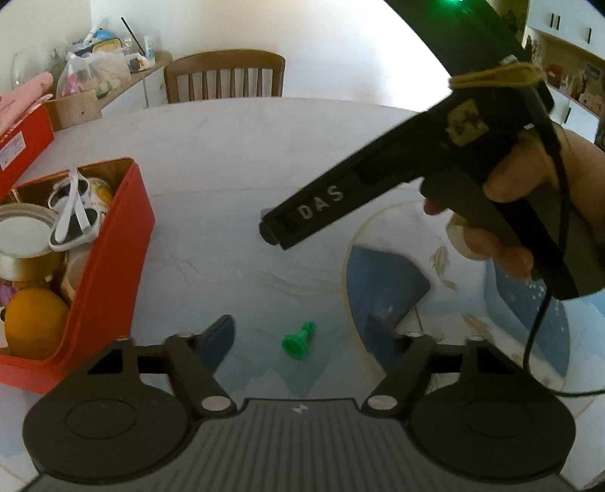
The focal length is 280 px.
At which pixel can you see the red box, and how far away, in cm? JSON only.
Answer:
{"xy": [110, 265], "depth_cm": 14.7}

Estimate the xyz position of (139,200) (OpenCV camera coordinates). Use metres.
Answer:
(-0.130, -0.042, 0.202)

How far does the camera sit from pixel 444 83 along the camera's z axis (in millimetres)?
1026

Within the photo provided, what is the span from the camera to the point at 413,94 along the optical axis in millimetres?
1069

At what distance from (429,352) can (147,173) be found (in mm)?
332

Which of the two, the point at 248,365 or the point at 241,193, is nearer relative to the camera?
the point at 248,365

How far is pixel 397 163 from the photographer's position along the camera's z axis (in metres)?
0.105

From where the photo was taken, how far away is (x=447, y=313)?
7.48 inches

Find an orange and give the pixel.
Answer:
(34,322)

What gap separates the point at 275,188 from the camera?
0.915 ft

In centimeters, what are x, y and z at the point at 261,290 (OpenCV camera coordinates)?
(-2.6, 2.7, 19.7)

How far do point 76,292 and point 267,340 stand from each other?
0.383 ft

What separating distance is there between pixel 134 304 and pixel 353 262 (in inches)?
6.70

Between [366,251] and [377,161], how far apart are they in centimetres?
12.8

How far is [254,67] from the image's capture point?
0.861 metres

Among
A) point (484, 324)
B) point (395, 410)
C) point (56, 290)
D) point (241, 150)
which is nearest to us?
point (395, 410)

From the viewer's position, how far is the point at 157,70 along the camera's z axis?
719 mm

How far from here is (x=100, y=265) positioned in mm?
135

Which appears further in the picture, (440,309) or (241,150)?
(241,150)
